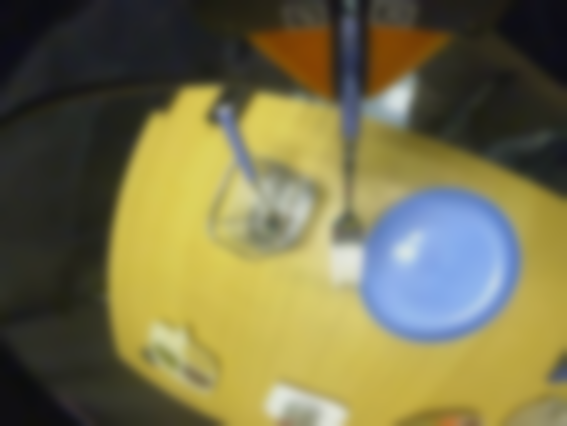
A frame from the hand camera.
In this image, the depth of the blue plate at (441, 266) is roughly 0.26m.
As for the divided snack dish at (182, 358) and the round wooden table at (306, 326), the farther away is the divided snack dish.
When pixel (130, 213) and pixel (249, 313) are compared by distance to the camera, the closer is pixel (249, 313).
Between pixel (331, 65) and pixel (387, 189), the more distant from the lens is pixel (387, 189).
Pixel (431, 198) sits 0.26m from the camera.
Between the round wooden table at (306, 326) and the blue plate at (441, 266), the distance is 0.20m.
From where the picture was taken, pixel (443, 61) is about 0.30m away.
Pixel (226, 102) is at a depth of 0.36m.
